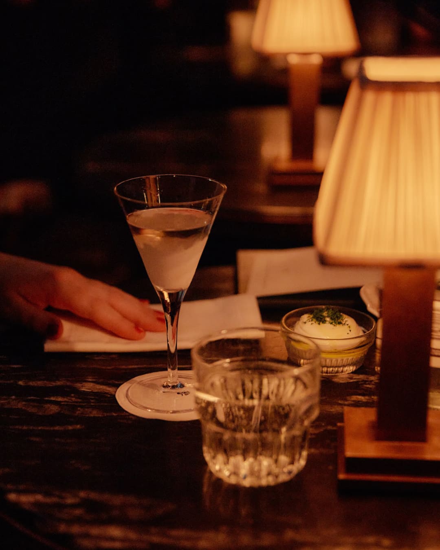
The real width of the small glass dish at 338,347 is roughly 67 mm.
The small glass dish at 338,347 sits 805 mm from the camera.
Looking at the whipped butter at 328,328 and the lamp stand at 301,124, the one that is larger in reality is the lamp stand.
